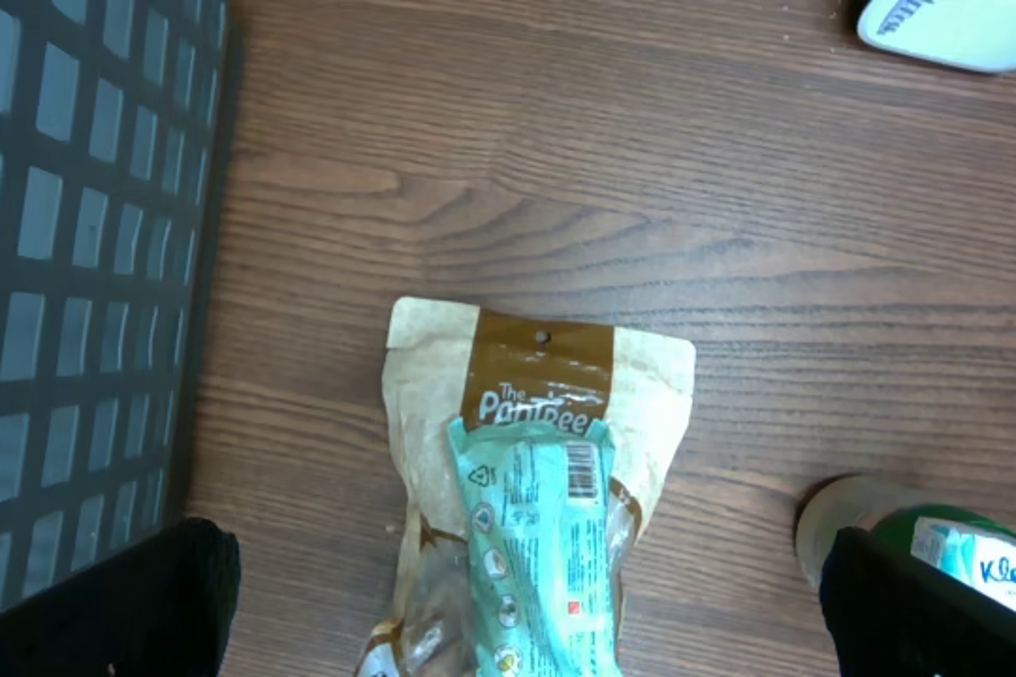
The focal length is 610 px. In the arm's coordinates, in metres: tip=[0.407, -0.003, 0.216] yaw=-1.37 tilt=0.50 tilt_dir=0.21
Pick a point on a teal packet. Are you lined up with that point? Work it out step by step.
Teal packet: pixel (535, 469)
Spot straight below the gripper: (523, 431)
Gap right in the image ≈ 0.005 m
Gap up in the image ≈ -0.015 m
Image right, in the arm's axes = (cos(yaw), sin(yaw)) = (cos(-1.37), sin(-1.37)) = (0.199, -0.980)
Image up, in the arm's axes = (-sin(yaw), cos(yaw)) = (0.980, 0.199)
Move = gap right · image right + gap up · image up = 0.005 · (0.199, -0.980) + (-0.015) · (0.980, 0.199) = (-0.014, -0.008) m
Goal = tip + move = (0.407, -0.003) + (-0.014, -0.008) = (0.393, -0.011) m
Distance to move = √((-0.014)² + (-0.008)²) = 0.016 m
Lined up (within 0.02 m)? 0.016 < 0.02, so yes
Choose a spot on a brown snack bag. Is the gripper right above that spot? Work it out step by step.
Brown snack bag: pixel (490, 367)
Spot straight below the gripper: (523, 431)
Gap right in the image ≈ -0.017 m
Gap up in the image ≈ 0.028 m
Image right, in the arm's axes = (cos(yaw), sin(yaw)) = (cos(-1.37), sin(-1.37)) = (0.199, -0.980)
Image up, in the arm's axes = (-sin(yaw), cos(yaw)) = (0.980, 0.199)
Move = gap right · image right + gap up · image up = -0.017 · (0.199, -0.980) + 0.028 · (0.980, 0.199) = (0.024, 0.022) m
Goal = tip + move = (0.407, -0.003) + (0.024, 0.022) = (0.431, 0.019) m
Distance to move = √(0.024² + 0.022²) = 0.033 m
Lined up (within 0.02 m)? 0.033 ≥ 0.02, so no
